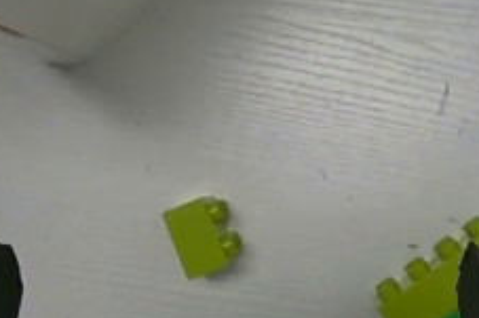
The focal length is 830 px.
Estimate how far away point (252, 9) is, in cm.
38.3
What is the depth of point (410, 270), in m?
0.370
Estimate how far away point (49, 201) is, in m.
0.392
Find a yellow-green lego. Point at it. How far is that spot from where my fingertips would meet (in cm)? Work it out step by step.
Where the fingertips would meet: pixel (237, 264), depth ≈ 14.9 cm
Yellow-green lego: pixel (199, 234), depth ≈ 35.5 cm
Ahead = object depth − fingertip depth = 35.5 − 14.9 = 20.6 cm
Right of the fingertips ≈ -2.5 cm
Down from the fingertips ≈ 1.0 cm
Total distance = √(ahead² + right² + down²) = √(20.6² + (-2.5)² + 1.0²) = 20.8 cm
